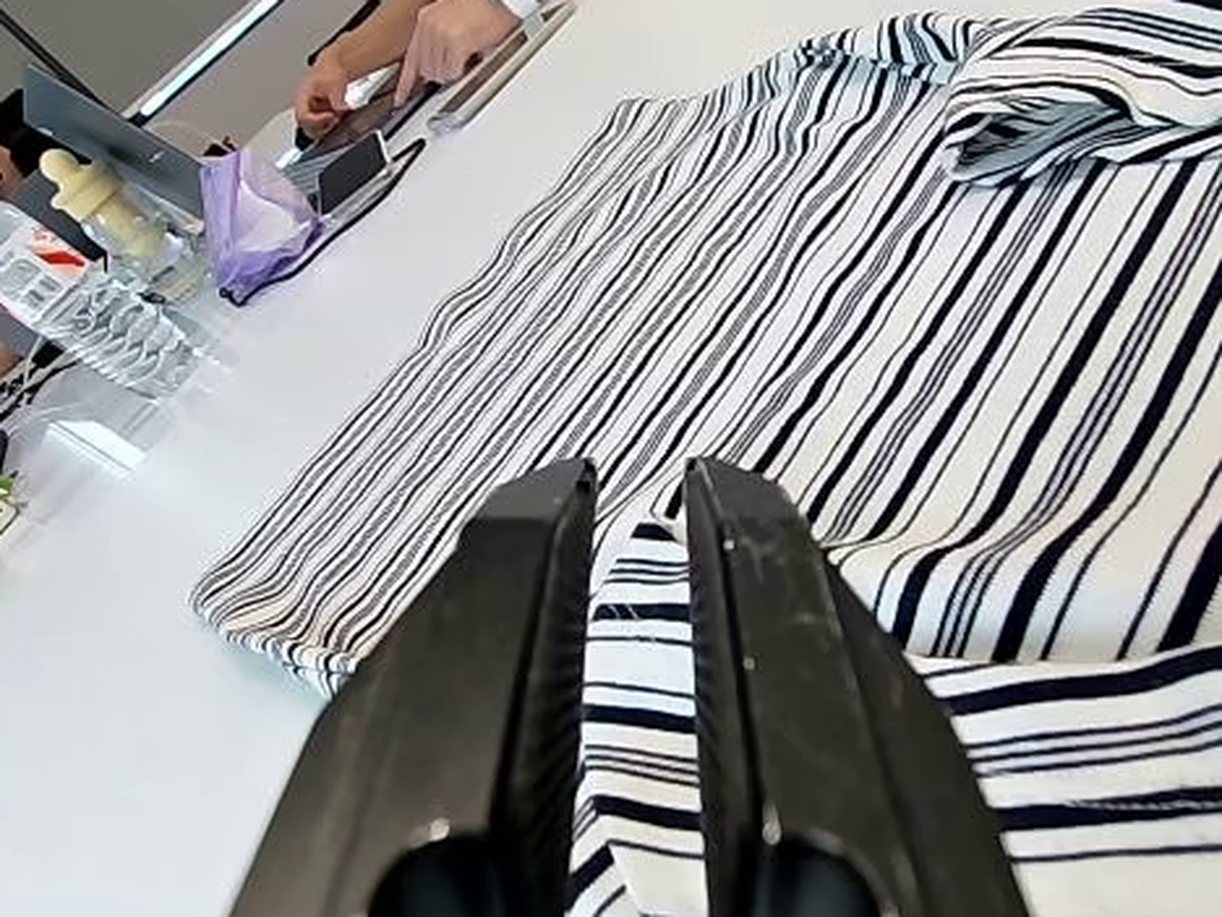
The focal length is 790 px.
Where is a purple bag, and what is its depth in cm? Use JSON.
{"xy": [259, 220], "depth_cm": 65.1}
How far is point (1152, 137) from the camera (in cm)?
19.7
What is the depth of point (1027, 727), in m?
0.117
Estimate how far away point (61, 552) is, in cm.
49.3
